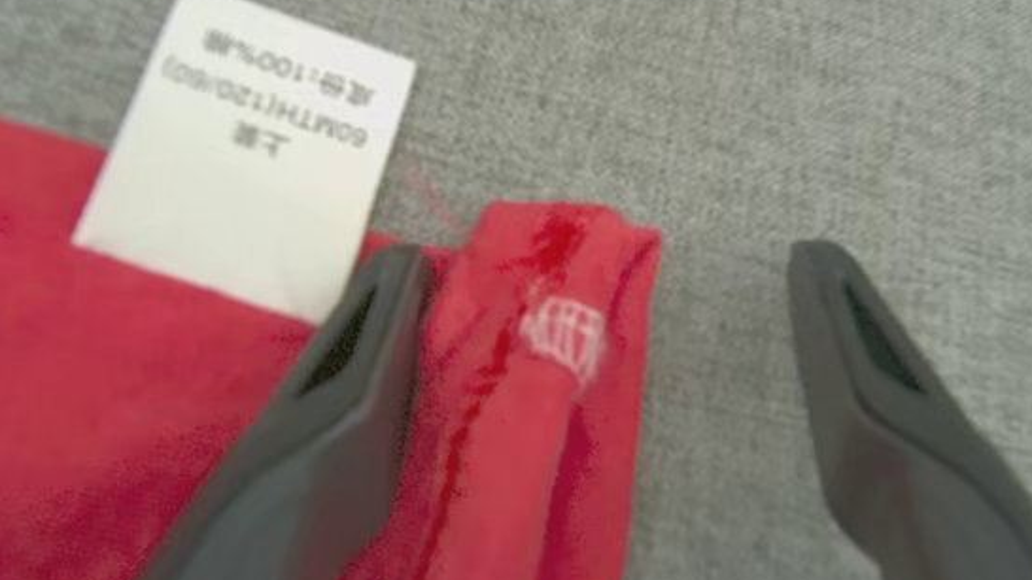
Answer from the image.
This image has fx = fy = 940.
Measured from the camera, the white label @ 263,116 is 10 centimeters away.
